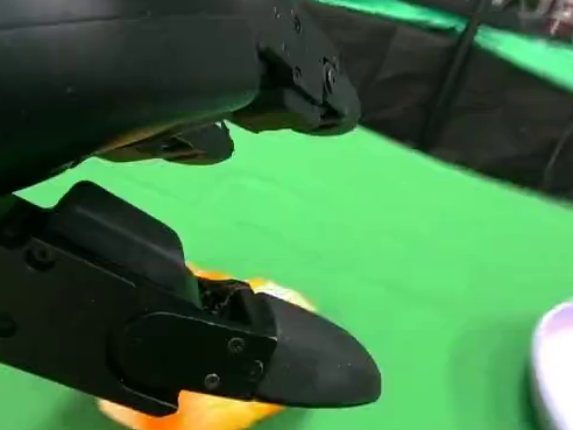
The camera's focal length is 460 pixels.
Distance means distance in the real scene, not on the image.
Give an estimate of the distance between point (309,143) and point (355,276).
221 millimeters

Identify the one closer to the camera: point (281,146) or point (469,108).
point (281,146)

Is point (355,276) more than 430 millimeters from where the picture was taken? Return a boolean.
false

